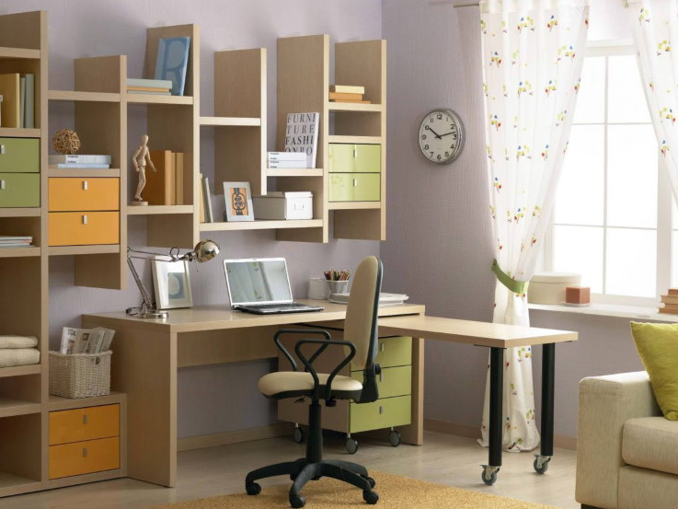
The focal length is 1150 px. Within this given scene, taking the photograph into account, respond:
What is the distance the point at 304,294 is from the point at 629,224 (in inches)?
66.3

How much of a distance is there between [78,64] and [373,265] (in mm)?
1577

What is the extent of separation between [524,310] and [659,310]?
25.5 inches

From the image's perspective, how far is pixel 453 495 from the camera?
15.3 ft

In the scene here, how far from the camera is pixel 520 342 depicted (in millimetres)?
4760

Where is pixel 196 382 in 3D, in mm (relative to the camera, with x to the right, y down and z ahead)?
(-689, 618, 5562)

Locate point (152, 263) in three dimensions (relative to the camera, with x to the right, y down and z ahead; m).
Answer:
(-0.86, 0.04, 5.28)

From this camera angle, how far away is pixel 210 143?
5526 millimetres

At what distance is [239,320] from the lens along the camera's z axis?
5.00 m

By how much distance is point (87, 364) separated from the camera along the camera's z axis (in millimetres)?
4769

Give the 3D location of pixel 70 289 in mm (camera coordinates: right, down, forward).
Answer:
(-1184, 154, 5062)

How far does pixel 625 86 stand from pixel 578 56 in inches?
12.1

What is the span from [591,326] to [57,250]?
2.52 metres

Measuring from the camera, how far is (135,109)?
5199 millimetres

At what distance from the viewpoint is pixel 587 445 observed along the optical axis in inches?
169

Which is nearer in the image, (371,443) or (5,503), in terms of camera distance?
(5,503)

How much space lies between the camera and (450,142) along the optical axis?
6001 millimetres

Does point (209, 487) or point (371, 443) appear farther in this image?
point (371, 443)

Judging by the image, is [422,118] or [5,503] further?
[422,118]

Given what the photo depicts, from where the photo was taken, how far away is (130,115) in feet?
17.0

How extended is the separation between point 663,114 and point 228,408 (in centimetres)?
249
